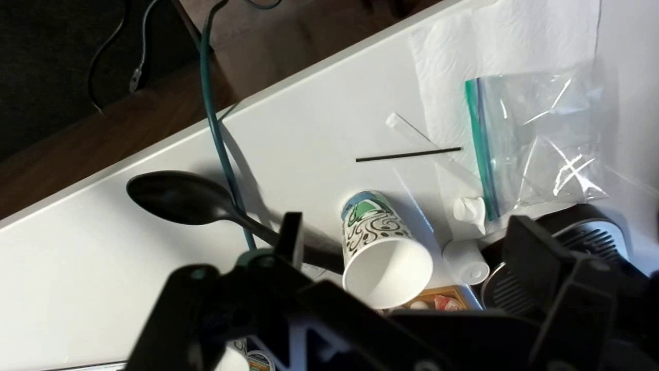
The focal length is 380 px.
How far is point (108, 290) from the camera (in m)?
0.469
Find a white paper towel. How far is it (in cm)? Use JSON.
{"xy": [516, 36], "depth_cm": 37.5}
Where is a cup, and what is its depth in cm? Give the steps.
Pixel: (387, 260)
Endpoints: (341, 214), (410, 300)
Size in pixels = √((410 - 341)² + (300 - 214)²) = 110 px
Actual size ≈ 11.5 cm
Distance from the camera = focal length · actual size / size in pixels = 380 · 11.5 / 110 = 39.7 cm
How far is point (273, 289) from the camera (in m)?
0.103
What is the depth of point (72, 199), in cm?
40.2
